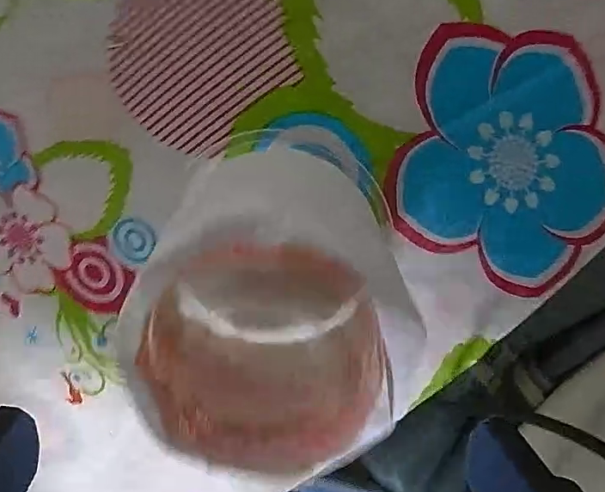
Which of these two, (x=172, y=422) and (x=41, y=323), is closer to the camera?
(x=172, y=422)

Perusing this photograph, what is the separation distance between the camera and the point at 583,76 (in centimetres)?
15.0

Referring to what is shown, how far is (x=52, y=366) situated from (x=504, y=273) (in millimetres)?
179

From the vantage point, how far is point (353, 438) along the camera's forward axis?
0.378 ft

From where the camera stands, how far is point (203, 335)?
0.342 feet

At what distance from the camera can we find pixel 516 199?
16.7 centimetres

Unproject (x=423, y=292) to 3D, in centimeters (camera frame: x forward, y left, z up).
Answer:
(18.0, -4.2, -1.6)

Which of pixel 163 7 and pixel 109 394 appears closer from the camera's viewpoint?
pixel 163 7

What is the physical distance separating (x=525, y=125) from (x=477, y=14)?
0.126ft

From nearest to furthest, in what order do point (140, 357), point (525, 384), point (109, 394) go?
point (140, 357) < point (109, 394) < point (525, 384)

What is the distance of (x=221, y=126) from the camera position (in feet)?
0.52

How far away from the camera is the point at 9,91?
0.15 m

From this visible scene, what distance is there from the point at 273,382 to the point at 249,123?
83 mm

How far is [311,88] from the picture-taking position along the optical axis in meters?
0.15

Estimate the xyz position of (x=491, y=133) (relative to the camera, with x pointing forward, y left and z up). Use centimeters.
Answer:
(15.9, -6.1, 3.6)

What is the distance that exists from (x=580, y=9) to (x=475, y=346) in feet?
0.41

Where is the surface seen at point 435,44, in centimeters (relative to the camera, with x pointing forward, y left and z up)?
(14.9, -4.1, 6.1)

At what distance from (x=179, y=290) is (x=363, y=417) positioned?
0.05 metres

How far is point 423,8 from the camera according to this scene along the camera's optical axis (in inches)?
5.69

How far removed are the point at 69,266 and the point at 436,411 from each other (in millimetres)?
309

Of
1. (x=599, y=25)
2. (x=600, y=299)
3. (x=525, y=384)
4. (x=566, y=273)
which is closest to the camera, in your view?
(x=599, y=25)

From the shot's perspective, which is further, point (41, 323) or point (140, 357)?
point (41, 323)

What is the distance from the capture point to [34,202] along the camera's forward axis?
0.552 feet
